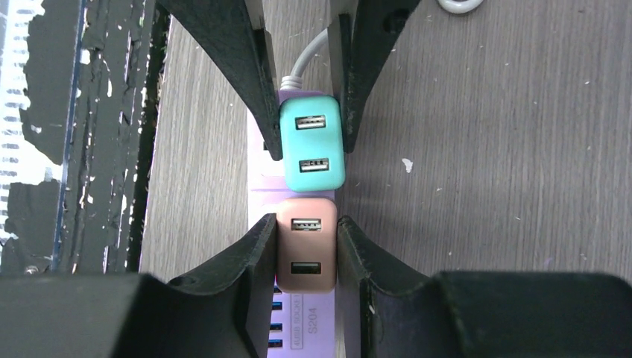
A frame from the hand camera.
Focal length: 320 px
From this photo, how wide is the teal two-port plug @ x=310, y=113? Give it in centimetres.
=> 2.5 centimetres
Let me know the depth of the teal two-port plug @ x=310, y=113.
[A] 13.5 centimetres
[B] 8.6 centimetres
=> [A] 13.5 centimetres
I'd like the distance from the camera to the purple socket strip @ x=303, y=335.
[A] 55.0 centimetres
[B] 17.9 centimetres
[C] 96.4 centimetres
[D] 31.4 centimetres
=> [B] 17.9 centimetres
